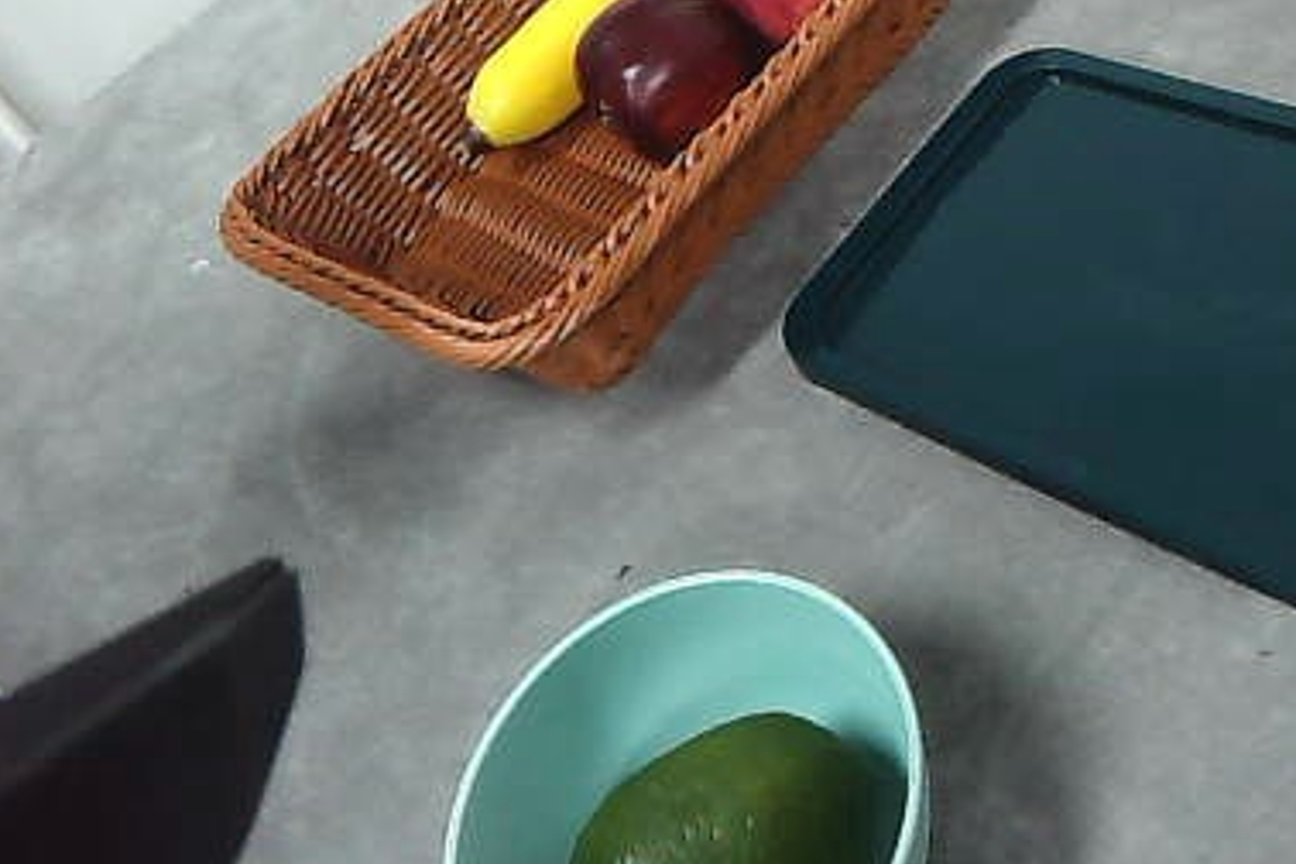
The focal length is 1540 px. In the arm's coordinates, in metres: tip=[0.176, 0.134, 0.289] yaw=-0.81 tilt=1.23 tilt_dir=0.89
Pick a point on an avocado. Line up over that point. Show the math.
Avocado: pixel (721, 858)
Where the gripper would land: below the picture
Gap right in the picture ≈ -0.115 m
Gap up in the picture ≈ 0.100 m
Picture right, in the arm's axes = (cos(yaw), sin(yaw)) = (cos(-0.81), sin(-0.81)) = (0.689, -0.724)
Picture up, in the arm's axes = (-sin(yaw), cos(yaw)) = (0.724, 0.689)
Move = gap right · picture right + gap up · picture up = -0.115 · (0.689, -0.724) + 0.100 · (0.724, 0.689) = (-0.007, 0.152) m
New position = tip + move = (0.176, 0.134) + (-0.007, 0.152) = (0.169, 0.286) m
Distance to move = √((-0.007)² + 0.152²) = 0.152 m
Already lined up (within 0.02 m)? 0.152 ≥ 0.02, so no
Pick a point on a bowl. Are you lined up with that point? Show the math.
Bowl: pixel (608, 694)
Where the gripper would land: below the picture
Gap right in the picture ≈ -0.155 m
Gap up in the picture ≈ 0.155 m
Picture right, in the arm's axes = (cos(yaw), sin(yaw)) = (cos(-0.81), sin(-0.81)) = (0.689, -0.724)
Picture up, in the arm's axes = (-sin(yaw), cos(yaw)) = (0.724, 0.689)
Move = gap right · picture right + gap up · picture up = -0.155 · (0.689, -0.724) + 0.155 · (0.724, 0.689) = (0.005, 0.219) m
New position = tip + move = (0.176, 0.134) + (0.005, 0.219) = (0.181, 0.353) m
Distance to move = √(0.005² + 0.219²) = 0.219 m
Lined up (within 0.02 m)? 0.219 ≥ 0.02, so no
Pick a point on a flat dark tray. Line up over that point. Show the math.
Flat dark tray: pixel (1287, 324)
Where the gripper would land: below the picture
Gap right in the picture ≈ 0.042 m
Gap up in the picture ≈ 0.258 m
Picture right, in the arm's axes = (cos(yaw), sin(yaw)) = (cos(-0.81), sin(-0.81)) = (0.689, -0.724)
Picture up, in the arm's axes = (-sin(yaw), cos(yaw)) = (0.724, 0.689)
Move = gap right · picture right + gap up · picture up = 0.042 · (0.689, -0.724) + 0.258 · (0.724, 0.689) = (0.216, 0.147) m
New position = tip + move = (0.176, 0.134) + (0.216, 0.147) = (0.392, 0.281) m
Distance to move = √(0.216² + 0.147²) = 0.261 m
Already lined up (within 0.02 m)? 0.261 ≥ 0.02, so no
